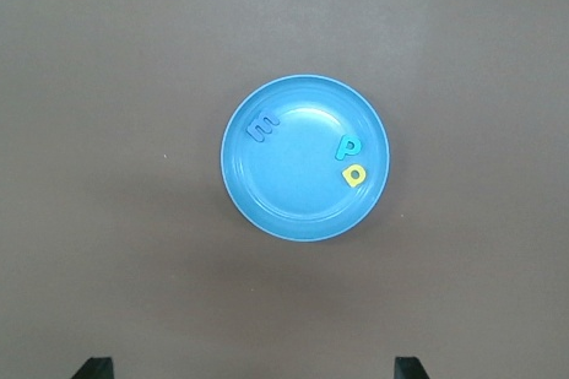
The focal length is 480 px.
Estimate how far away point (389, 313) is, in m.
0.619
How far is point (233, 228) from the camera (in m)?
0.602
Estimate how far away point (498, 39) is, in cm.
55.3
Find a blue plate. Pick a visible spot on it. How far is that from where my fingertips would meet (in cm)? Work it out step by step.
Where the fingertips would meet: at (256, 367), depth ~ 16.4 cm
Blue plate: at (301, 210), depth ~ 58.7 cm
Ahead = object depth - fingertip depth = 58.7 - 16.4 = 42.3 cm
Right of the fingertips ~ 2.9 cm
Down from the fingertips ~ -3.5 cm
Total distance = sqrt(ahead**2 + right**2 + down**2) = sqrt(42.3**2 + 2.9**2 + (-3.5)**2) = 42.5 cm
